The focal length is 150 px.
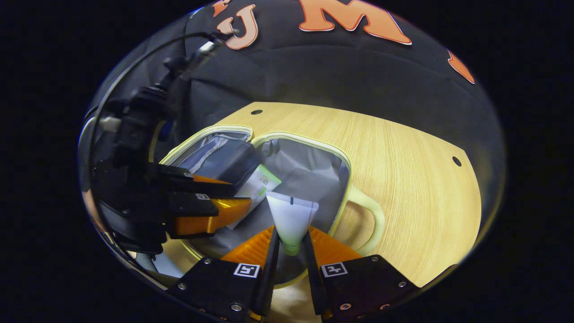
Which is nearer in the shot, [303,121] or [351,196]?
[351,196]

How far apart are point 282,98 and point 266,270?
67.6 cm

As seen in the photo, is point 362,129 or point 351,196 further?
point 362,129

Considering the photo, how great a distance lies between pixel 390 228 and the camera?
189 mm

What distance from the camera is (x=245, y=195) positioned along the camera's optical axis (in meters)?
0.26

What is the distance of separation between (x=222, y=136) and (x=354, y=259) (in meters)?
0.43

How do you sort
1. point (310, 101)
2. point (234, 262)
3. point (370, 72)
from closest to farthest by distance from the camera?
point (234, 262), point (370, 72), point (310, 101)

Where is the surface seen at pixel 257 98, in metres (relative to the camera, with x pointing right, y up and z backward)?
(-0.158, 0.388, -0.656)

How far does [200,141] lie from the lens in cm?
38.2

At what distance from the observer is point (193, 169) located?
317 millimetres

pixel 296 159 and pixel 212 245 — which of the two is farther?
pixel 296 159

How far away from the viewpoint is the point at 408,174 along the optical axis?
0.851 feet

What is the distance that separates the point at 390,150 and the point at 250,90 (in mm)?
676

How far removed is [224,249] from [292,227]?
175 mm

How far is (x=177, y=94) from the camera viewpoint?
55.8 cm

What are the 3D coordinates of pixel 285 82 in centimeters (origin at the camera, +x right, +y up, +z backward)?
(-0.8, 39.0, -50.3)

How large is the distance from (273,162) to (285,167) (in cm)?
3.4

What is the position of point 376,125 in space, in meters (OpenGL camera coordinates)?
(0.305, 0.156, -0.413)

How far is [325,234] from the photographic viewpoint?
11.6 centimetres

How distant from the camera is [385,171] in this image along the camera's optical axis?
28.2cm

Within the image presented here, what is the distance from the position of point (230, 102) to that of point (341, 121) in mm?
654

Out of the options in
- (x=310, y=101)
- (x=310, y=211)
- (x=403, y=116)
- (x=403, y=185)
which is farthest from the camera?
(x=310, y=101)

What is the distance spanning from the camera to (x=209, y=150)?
14.42 inches
